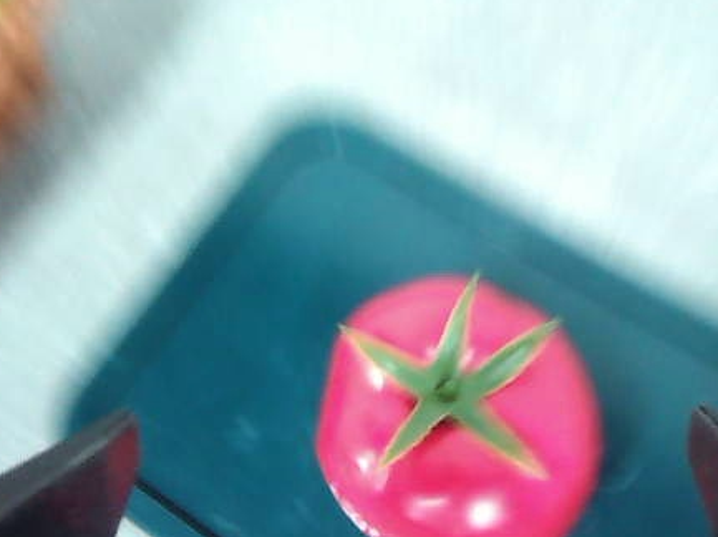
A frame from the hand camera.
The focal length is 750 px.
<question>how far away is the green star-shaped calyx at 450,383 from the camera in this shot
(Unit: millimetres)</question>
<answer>roughly 187 millimetres</answer>
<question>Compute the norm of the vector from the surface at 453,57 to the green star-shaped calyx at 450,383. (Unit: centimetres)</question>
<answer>roughly 15.6 centimetres</answer>
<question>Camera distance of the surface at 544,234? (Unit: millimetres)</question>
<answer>roughly 264 millimetres</answer>
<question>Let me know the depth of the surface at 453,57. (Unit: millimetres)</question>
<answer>roughly 293 millimetres</answer>
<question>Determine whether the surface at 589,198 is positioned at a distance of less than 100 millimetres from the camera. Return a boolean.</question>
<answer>false</answer>
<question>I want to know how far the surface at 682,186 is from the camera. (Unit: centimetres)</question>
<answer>roughly 26.3 centimetres</answer>
